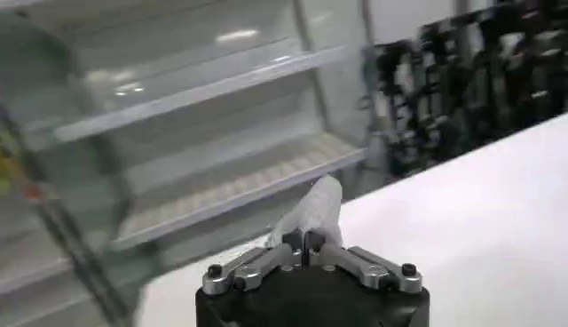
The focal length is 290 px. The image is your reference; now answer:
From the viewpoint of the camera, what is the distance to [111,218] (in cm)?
101.7

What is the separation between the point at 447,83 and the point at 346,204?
0.873 meters

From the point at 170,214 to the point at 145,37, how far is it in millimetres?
641

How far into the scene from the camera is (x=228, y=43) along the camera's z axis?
3.685 feet

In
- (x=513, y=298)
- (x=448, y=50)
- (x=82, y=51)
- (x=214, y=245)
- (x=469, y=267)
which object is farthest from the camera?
(x=214, y=245)

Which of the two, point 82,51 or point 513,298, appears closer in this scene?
point 513,298

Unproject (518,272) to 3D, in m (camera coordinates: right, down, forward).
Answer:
(0.316, 0.144, 0.389)

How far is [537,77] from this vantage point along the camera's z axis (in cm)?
127.0

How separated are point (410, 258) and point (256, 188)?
0.617 metres

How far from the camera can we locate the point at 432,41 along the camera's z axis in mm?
1131

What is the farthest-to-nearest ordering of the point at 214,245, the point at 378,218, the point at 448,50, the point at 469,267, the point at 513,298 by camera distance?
the point at 214,245 → the point at 448,50 → the point at 378,218 → the point at 469,267 → the point at 513,298

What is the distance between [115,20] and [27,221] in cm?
84.9

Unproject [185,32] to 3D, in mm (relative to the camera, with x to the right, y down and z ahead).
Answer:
(-361, -487, 1075)

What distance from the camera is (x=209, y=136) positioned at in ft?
4.050

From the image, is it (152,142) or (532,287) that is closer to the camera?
(532,287)

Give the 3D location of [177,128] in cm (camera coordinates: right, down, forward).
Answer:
(-42.8, -14.7, 119.1)

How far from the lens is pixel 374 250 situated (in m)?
0.505

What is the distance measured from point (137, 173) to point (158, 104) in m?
0.490

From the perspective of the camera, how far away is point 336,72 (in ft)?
4.117

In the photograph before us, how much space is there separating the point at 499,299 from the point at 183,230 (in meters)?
1.196

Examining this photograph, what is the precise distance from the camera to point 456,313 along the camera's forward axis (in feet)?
1.198

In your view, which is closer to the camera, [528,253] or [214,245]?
[528,253]

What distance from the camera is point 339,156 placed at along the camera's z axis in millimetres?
1045
